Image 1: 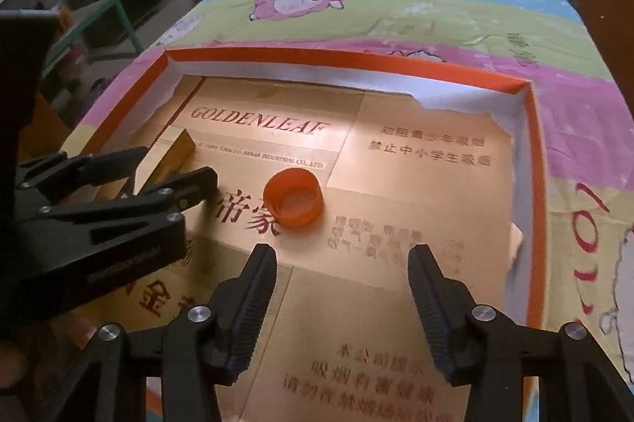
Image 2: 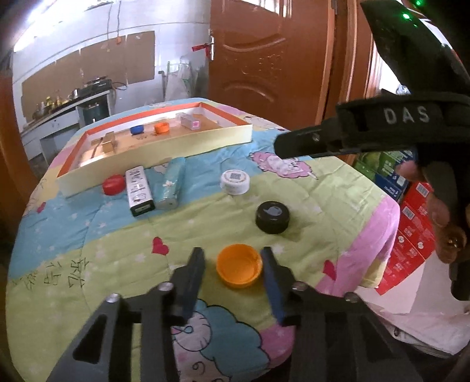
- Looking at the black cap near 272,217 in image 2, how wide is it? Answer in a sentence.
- A grasp on the black cap near 272,217 in image 2 requires a jaw opening of about 1.1 in.
